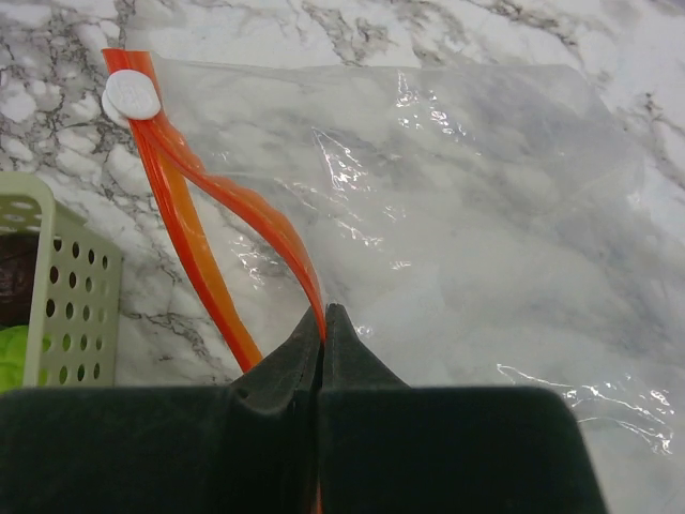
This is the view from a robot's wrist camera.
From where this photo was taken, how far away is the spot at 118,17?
0.295 m
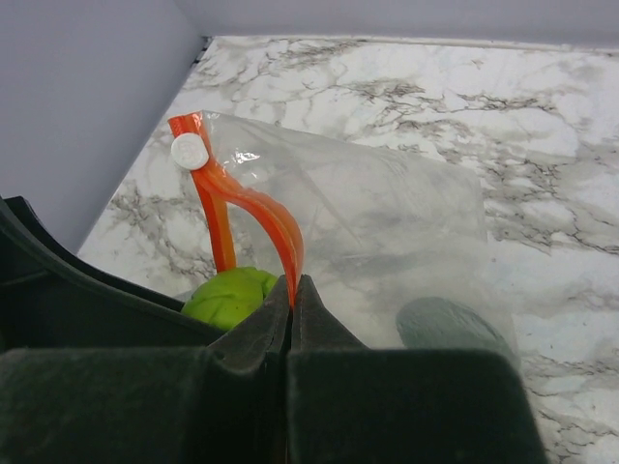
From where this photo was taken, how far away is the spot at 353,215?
0.435 m
